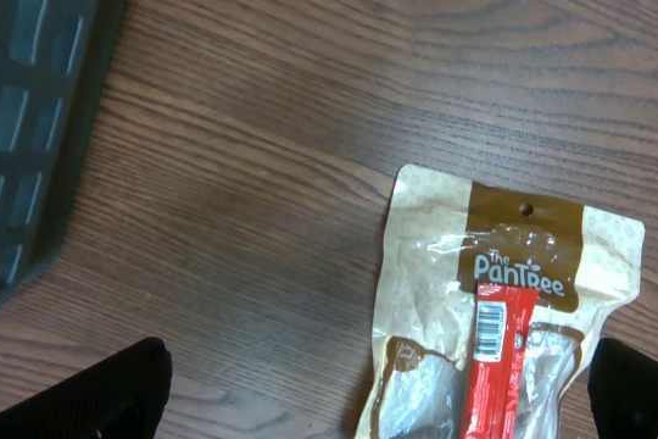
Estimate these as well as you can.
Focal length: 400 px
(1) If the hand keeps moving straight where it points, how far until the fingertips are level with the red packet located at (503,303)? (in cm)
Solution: That'd be 10.1cm.
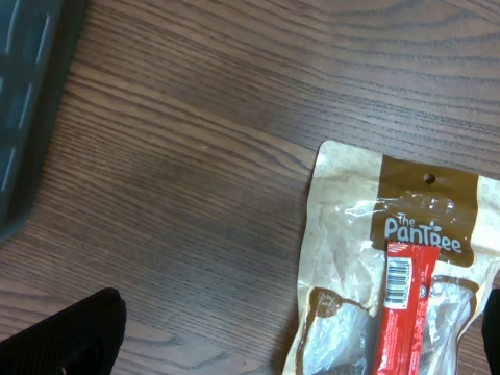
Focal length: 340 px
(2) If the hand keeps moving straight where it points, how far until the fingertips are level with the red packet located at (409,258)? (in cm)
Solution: That'd be 10.1cm.
